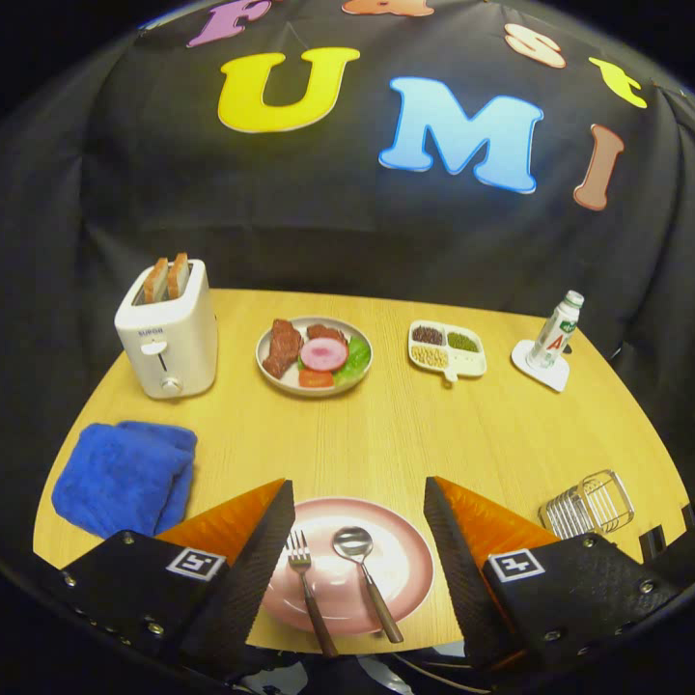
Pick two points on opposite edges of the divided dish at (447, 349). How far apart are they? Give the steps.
True size ≈ 17.2 cm
Opposite edges: (407, 345), (485, 360)
Apparent size = √((485 - 407)² + (360 - 345)²) = 79 px
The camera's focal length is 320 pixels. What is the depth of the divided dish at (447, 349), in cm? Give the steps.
Depth = focal length · true size / apparent size = 320 · 17.2 / 79 = 69.7 cm
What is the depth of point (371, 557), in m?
0.290
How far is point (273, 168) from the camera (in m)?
0.524
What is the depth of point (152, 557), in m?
0.055
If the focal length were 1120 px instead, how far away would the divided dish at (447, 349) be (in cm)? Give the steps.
Depth = focal length · true size / apparent size = 1120 · 17.2 / 79 = 243.8 cm
